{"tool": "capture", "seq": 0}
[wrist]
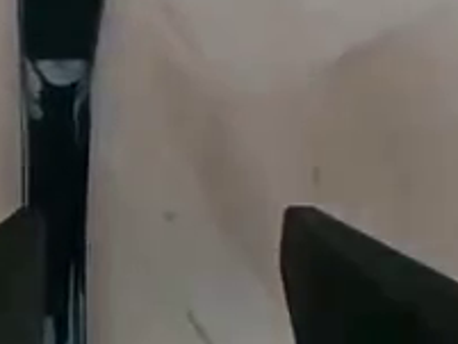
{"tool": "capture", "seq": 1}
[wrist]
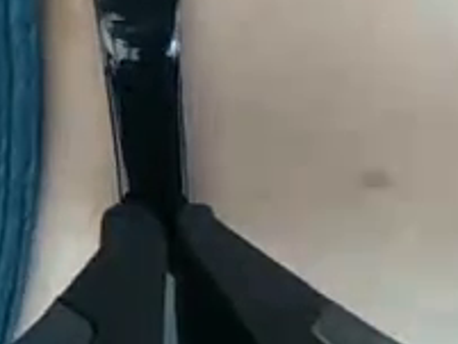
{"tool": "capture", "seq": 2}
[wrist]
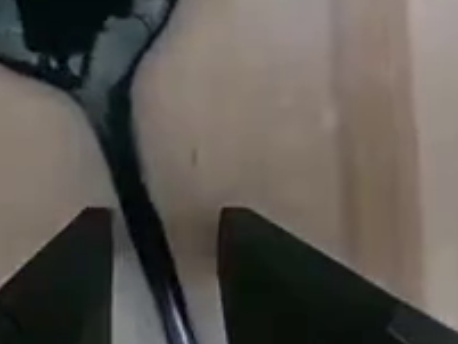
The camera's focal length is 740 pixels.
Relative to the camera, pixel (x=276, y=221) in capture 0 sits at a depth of 123 mm.
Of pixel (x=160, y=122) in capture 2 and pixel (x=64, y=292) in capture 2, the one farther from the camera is pixel (x=160, y=122) in capture 2.
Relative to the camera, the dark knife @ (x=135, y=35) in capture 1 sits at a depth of 103 mm.
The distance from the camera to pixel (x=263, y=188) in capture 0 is 121 mm.
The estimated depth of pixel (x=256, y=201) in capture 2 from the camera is 114 mm.
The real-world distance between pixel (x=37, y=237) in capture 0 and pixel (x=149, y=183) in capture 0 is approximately 28 mm.
